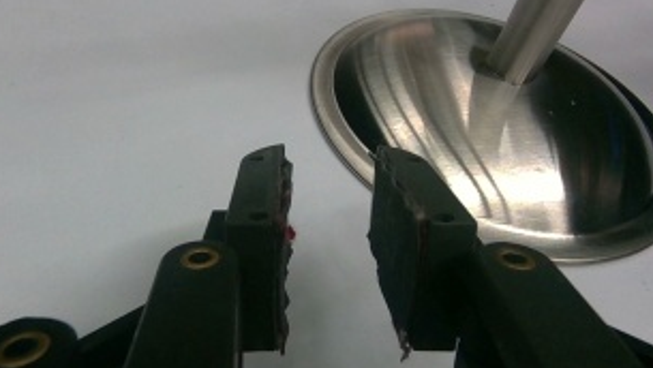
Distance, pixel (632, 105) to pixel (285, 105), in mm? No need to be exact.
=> 147
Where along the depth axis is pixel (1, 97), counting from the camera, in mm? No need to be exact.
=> 156
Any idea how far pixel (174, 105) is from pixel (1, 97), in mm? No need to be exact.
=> 62
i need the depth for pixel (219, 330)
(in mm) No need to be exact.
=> 58
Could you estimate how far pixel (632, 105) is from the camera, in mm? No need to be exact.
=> 205
